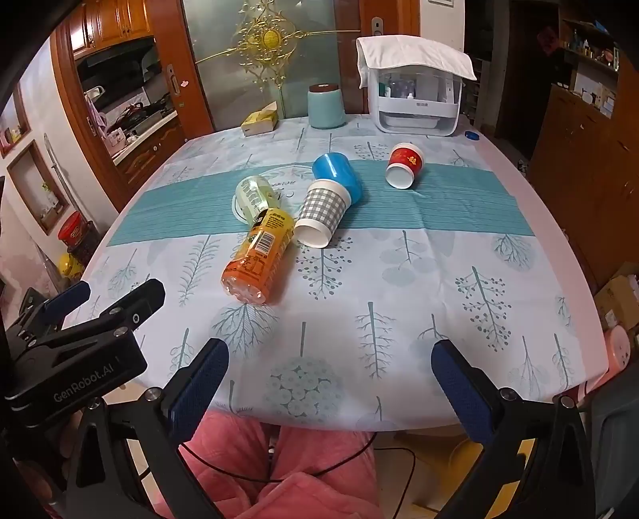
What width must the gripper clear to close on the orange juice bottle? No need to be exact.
2 in

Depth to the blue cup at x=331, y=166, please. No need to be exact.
16 in

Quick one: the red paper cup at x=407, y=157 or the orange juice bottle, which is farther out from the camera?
The red paper cup

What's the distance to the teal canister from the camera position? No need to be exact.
25 in

